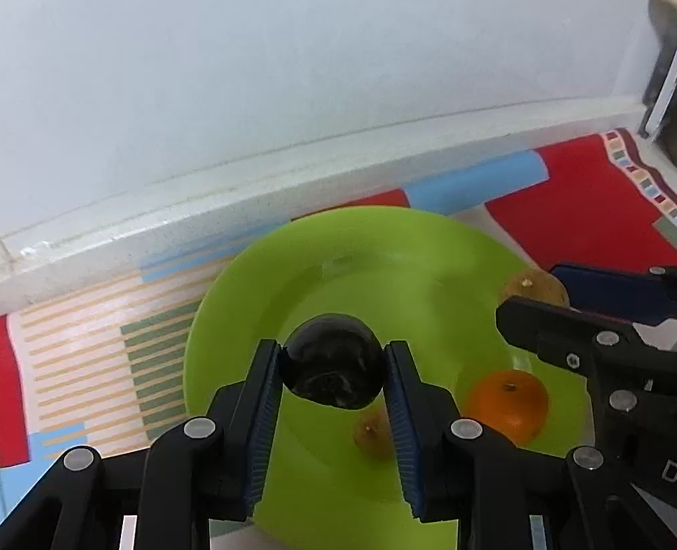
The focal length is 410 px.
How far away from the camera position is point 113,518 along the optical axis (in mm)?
64

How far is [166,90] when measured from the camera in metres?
0.18

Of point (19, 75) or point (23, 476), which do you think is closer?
point (19, 75)

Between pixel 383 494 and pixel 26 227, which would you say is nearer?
pixel 383 494

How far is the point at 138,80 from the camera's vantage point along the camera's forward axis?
0.562 feet

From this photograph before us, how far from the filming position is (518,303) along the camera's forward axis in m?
0.12

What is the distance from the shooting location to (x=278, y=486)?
0.538 ft

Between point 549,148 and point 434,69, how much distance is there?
173mm

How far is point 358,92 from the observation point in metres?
0.24

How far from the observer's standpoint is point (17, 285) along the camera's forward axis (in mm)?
198

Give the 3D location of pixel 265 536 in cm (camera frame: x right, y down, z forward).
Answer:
(-3.3, 12.2, 16.0)

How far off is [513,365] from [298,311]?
128 mm

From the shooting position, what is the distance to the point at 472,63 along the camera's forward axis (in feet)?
0.86

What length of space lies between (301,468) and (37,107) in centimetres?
21.7

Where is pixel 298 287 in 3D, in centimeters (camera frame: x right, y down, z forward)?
(-2.4, 0.8, 24.0)

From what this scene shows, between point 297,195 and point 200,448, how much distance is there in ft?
0.68

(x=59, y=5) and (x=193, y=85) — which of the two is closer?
(x=59, y=5)

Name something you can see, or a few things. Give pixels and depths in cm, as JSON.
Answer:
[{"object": "green plate", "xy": [271, 303], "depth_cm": 23.0}, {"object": "dark round fruit", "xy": [334, 361], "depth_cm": 10.7}, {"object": "white tiled wall", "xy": [237, 29], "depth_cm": 17.6}, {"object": "small brownish fruit", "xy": [372, 433], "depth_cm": 17.2}]
